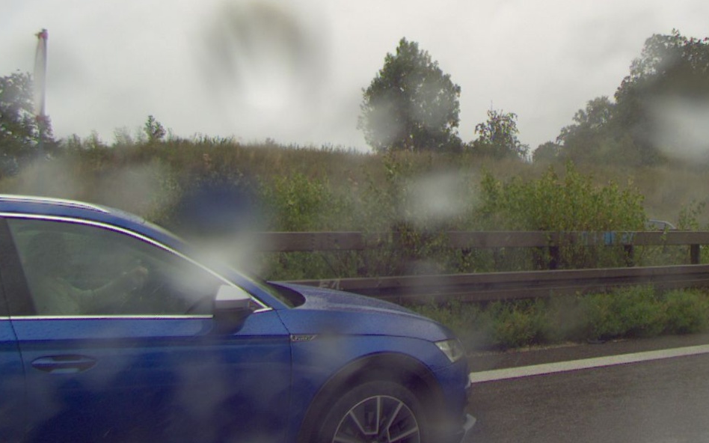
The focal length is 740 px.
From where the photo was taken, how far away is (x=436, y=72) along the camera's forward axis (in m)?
61.0

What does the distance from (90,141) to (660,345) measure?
110 ft

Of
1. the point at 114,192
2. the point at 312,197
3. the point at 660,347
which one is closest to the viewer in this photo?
the point at 660,347

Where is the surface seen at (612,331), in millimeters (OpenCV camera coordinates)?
(3063, 1241, 8580)

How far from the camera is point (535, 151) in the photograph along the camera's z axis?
50226mm

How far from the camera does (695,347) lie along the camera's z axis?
313 inches

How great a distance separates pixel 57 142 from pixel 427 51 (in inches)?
1339

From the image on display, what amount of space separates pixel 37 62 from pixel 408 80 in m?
52.9

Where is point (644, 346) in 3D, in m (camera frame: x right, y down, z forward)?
(3.10, 1.28, 7.71)

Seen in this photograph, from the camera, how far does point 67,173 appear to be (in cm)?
3366

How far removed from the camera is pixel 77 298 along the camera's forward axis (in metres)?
3.08

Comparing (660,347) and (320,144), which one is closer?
(660,347)

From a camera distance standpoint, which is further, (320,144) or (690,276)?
(320,144)

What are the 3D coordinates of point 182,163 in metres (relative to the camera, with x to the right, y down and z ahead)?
(-8.36, -2.74, 36.44)

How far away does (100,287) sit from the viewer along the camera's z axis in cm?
312

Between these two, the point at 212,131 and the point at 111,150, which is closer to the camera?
the point at 111,150

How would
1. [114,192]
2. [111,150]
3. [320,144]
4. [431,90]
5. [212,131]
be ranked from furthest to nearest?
[431,90] → [320,144] → [212,131] → [111,150] → [114,192]

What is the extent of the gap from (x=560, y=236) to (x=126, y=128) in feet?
105

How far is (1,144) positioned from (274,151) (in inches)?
1424

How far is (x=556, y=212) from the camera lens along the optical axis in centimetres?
917

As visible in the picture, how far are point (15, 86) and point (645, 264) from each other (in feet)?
226

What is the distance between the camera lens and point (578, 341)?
8343mm

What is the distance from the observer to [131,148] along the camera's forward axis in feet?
119
